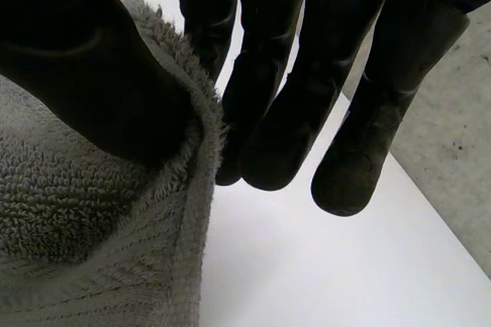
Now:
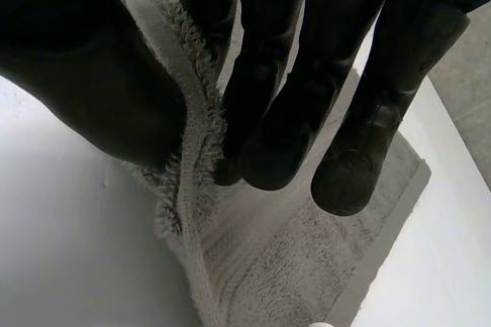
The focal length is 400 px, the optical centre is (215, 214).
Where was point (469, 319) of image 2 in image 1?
[360, 267]
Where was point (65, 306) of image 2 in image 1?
out of view
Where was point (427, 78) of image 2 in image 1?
hidden
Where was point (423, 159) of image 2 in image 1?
hidden
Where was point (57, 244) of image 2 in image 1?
out of view
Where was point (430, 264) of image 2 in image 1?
[312, 225]
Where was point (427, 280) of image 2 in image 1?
[309, 241]
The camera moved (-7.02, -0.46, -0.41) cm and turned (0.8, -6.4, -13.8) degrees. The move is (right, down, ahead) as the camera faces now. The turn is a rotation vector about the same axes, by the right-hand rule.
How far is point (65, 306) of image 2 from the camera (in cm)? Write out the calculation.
Match in image 1: out of view, so can't triangulate
Depth: about 14.3 cm
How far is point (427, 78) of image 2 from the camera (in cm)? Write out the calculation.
Match in image 1: hidden, so can't triangulate
Depth: about 65.7 cm
